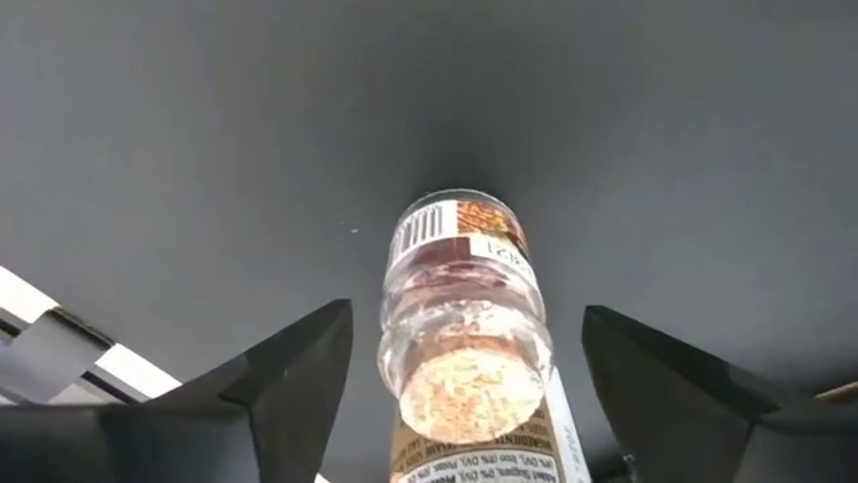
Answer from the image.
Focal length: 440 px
Measure the gap from the fingertips to the jar near <465, 340>.
Answer: 0.9 inches
